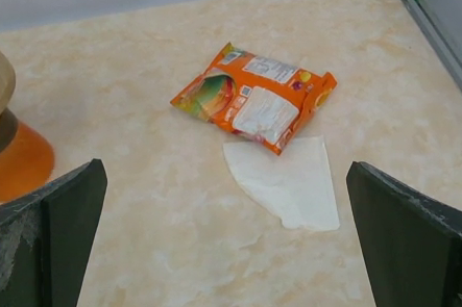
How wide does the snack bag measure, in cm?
14.1 cm
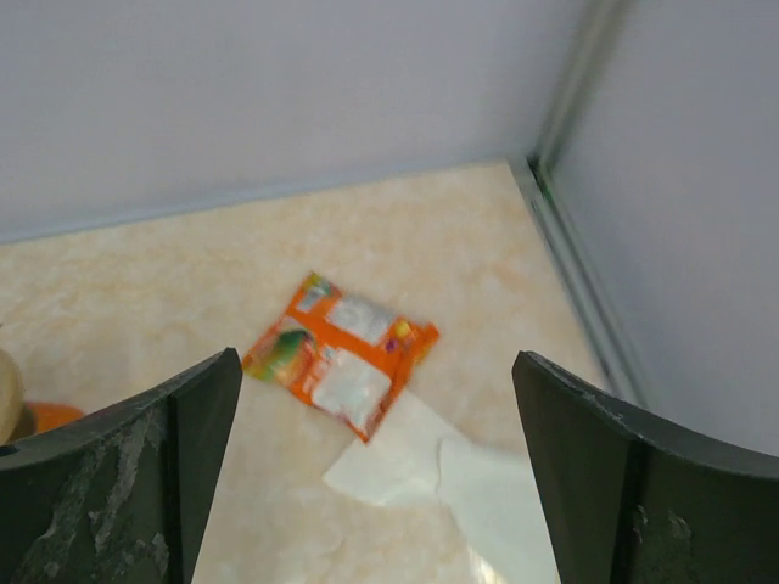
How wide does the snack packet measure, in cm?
14.3 cm
